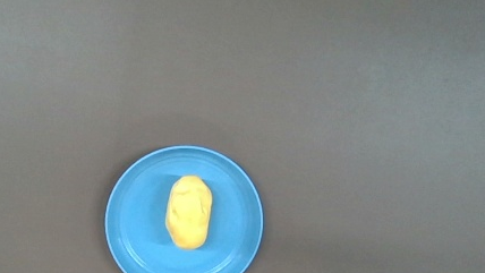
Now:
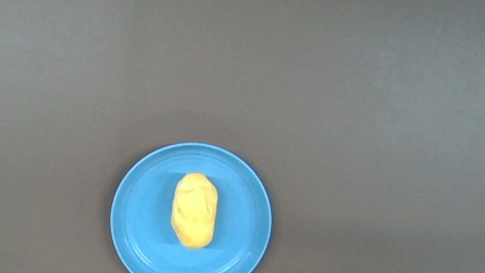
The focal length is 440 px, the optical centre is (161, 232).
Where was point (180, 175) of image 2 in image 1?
[176, 176]
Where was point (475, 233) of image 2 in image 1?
[454, 242]
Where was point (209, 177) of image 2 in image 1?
[204, 180]
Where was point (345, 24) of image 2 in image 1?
[338, 38]
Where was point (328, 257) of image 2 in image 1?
[315, 262]
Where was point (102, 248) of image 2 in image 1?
[95, 247]
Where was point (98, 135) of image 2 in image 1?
[95, 135]
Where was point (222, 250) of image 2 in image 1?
[214, 252]
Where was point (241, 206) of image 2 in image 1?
[234, 210]
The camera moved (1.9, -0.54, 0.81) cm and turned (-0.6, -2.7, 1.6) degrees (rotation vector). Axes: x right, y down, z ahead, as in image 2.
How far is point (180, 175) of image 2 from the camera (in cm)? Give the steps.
Match in image 1: (176, 176)
Lens distortion: small
With the camera's turn undone = (176, 176) rotated by (0.6, 2.7, -1.6) degrees = (195, 170)
Parallax in x = 195 - 180 = 15 px
Pixels from centre = 195 - 161 = 34 px
Depth = (focal length * move right - pixels from centre * move ahead) / parallax = (440 * 1.9 - 34 * 0.81) / 15 = (836 - 27.54) / 15 = 808.46 / 15 = 53.9 cm
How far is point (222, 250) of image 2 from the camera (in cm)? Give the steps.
Match in image 1: (214, 252)
Lens distortion: small
With the camera's turn undone = (214, 252) rotated by (0.6, 2.7, -1.6) degrees = (236, 246)
Parallax in x = 236 - 222 = 14 px
Pixels from centre = 236 - 161 = 75 px
Depth = (focal length * move right - pixels from centre * move ahead) / parallax = (440 * 1.9 - 75 * 0.81) / 14 = (836 - 60.75) / 14 = 775.25 / 14 = 55.4 cm
